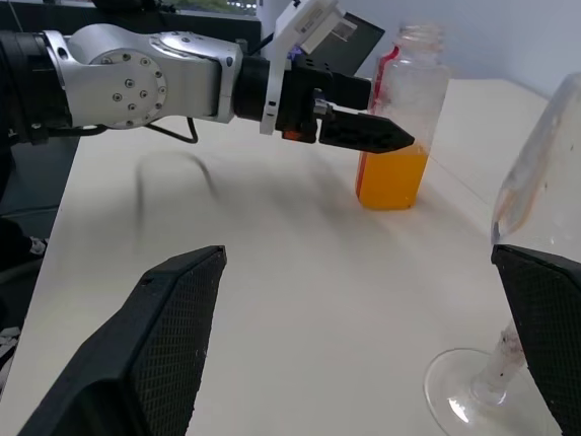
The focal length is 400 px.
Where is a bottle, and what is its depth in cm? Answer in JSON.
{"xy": [411, 80], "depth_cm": 31.8}
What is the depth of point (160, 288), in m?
0.072
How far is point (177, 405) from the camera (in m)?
0.070
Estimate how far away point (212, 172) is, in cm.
39.6
